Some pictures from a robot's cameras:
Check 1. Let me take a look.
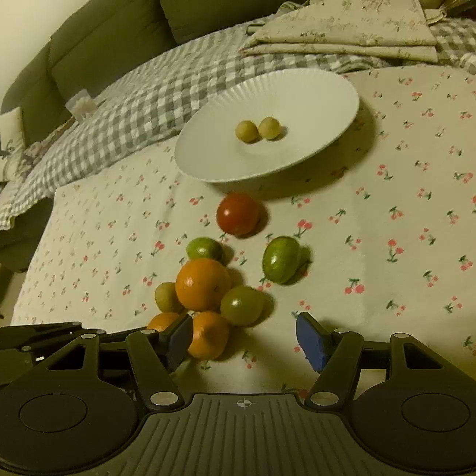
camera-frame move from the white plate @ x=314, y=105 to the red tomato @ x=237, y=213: 0.085 m left, 0.136 m down and 0.046 m back
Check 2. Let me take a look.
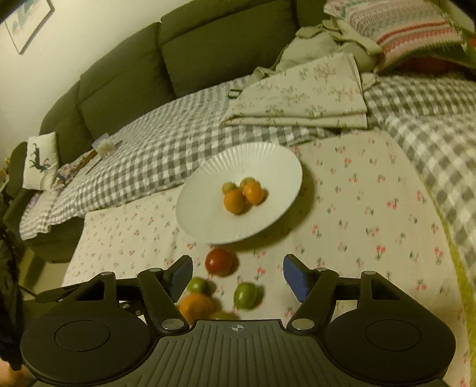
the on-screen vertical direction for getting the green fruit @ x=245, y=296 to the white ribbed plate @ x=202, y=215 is up
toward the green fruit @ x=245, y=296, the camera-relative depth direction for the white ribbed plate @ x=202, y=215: closer
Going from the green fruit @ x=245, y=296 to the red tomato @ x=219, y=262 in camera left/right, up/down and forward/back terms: 0.033 m left, 0.030 m up and 0.041 m forward.
